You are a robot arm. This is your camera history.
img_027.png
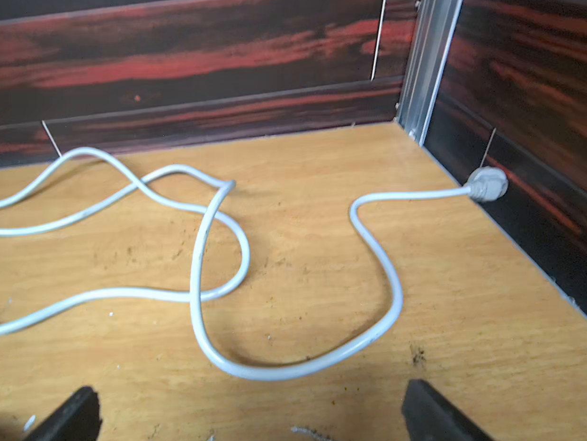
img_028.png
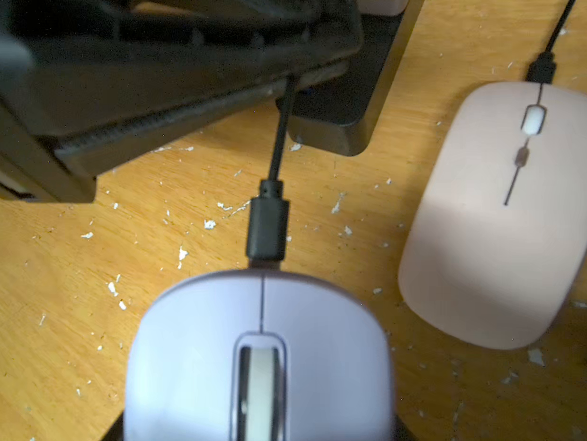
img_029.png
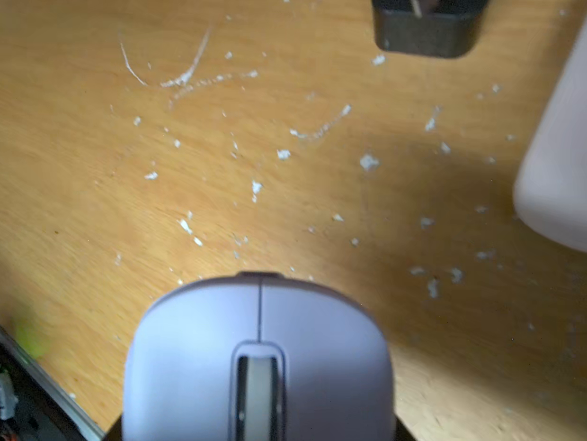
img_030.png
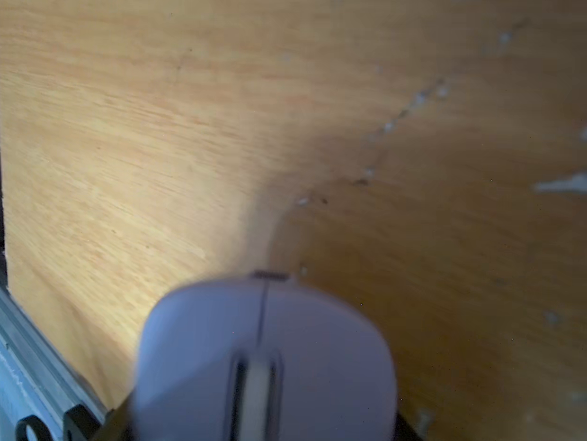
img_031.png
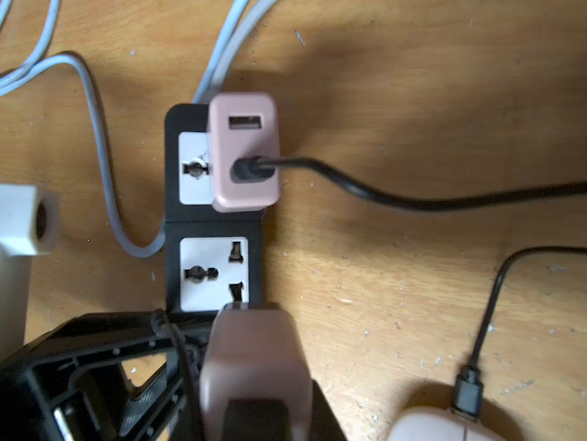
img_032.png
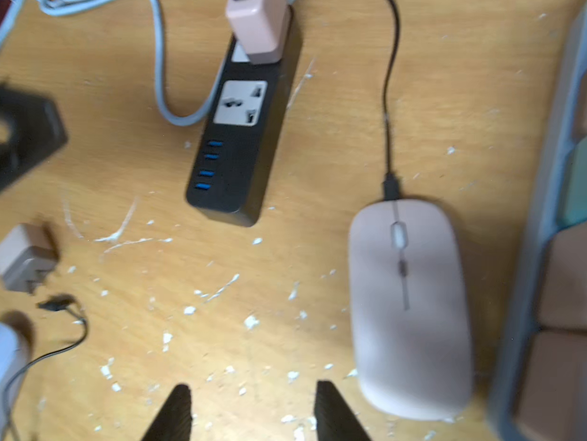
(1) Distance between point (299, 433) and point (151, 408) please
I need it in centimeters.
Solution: 10.6cm.
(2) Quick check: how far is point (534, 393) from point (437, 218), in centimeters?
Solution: 8.4cm.
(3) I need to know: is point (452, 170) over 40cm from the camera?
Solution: No.
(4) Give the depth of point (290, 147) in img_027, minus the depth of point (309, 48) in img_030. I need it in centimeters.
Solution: 31.0cm.
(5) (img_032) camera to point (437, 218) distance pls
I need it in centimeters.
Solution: 19.5cm.
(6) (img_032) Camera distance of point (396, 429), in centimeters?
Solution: 18.8cm.
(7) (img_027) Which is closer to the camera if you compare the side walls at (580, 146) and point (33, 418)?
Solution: Point (33, 418).
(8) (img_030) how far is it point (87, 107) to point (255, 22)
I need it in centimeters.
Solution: 10.7cm.
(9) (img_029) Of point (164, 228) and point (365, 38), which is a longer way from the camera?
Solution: Point (164, 228).
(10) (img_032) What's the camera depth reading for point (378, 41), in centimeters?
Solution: 25.2cm.
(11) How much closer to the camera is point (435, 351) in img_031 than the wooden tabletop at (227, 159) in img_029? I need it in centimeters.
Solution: 5.0cm.
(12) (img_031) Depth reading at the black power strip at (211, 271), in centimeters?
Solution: 14.3cm.
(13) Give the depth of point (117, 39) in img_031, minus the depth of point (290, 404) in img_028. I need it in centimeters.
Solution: 17.4cm.
